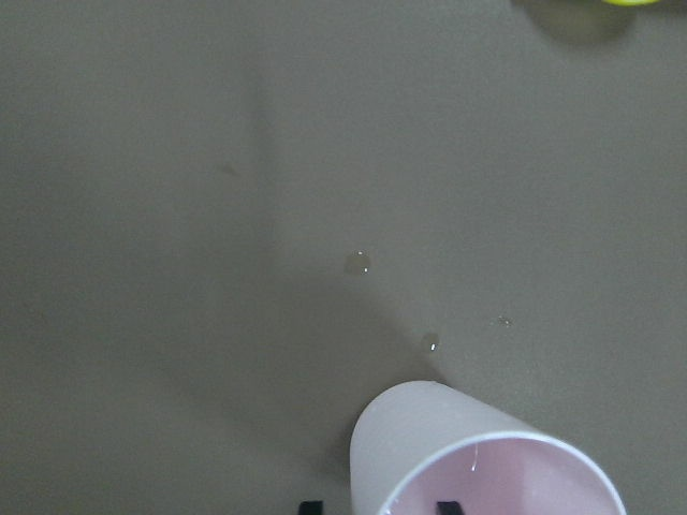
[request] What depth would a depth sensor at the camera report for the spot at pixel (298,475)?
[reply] 20.9 cm.
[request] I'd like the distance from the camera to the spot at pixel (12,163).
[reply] 18.7 cm.
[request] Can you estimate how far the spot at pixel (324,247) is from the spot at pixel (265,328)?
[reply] 4.1 cm.
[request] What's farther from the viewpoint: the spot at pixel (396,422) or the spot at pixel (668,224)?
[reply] The spot at pixel (668,224).
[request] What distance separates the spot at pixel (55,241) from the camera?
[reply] 19.0 cm.
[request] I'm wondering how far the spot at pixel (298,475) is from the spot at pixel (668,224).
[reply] 19.8 cm.
